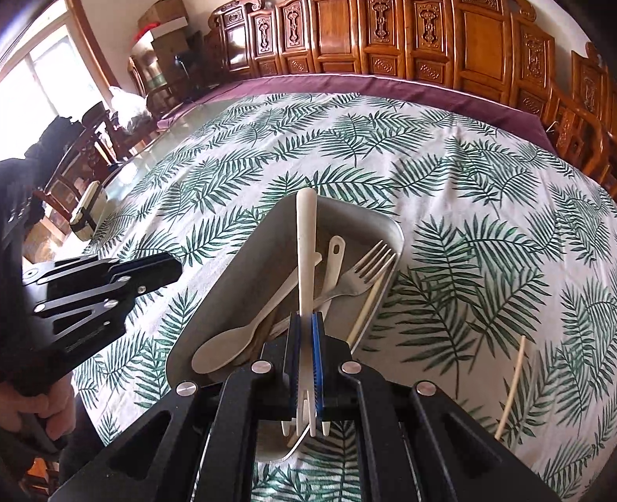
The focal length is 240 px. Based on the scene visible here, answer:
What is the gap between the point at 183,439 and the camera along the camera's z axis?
4.4cm

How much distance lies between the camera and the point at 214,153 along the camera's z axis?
427 millimetres

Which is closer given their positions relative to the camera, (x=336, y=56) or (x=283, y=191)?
(x=283, y=191)

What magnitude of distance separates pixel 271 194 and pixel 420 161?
0.701 feet

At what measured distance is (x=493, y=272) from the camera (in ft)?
0.626

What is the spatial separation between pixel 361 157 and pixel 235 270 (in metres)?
0.239

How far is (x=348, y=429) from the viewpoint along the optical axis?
0.149m

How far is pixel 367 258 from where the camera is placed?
0.714 ft

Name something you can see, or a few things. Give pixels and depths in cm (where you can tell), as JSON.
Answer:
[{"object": "metal tray", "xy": [245, 248], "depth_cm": 20.1}, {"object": "white plastic fork", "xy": [306, 248]}, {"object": "white spoon", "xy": [245, 337], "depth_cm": 19.4}]

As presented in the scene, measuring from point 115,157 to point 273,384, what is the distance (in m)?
1.584

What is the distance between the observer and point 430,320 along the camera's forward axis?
0.184 meters

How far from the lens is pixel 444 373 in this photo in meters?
0.156

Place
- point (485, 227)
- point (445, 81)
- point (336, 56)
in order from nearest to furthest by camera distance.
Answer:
point (485, 227), point (445, 81), point (336, 56)

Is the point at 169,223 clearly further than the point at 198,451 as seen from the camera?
Yes

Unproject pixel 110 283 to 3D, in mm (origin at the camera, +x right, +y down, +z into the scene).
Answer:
(-123, 19, 112)

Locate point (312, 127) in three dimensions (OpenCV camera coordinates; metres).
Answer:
(0.008, -0.228, 0.404)

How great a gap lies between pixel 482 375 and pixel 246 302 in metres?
0.229

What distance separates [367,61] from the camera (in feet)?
2.803
